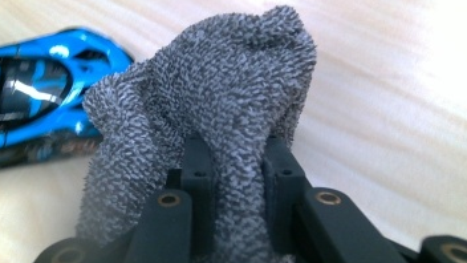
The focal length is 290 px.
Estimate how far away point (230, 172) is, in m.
0.075
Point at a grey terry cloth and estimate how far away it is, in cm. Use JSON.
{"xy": [220, 87], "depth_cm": 8.2}
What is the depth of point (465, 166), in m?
0.129
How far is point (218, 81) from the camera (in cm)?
8.3
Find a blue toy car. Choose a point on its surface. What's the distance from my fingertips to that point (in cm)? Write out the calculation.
Where the fingertips would meet: pixel (228, 153), depth ≈ 11.2 cm
Blue toy car: pixel (7, 120), depth ≈ 13.4 cm
Forward = object depth - fingertip depth = 13.4 - 11.2 = 2.2 cm
Right of the fingertips ≈ -10.1 cm
Down from the fingertips ≈ -1.4 cm
Total distance = √(forward² + right² + down²) = √(2.2² + (-10.1)² + (-1.4)²) = 10.4 cm
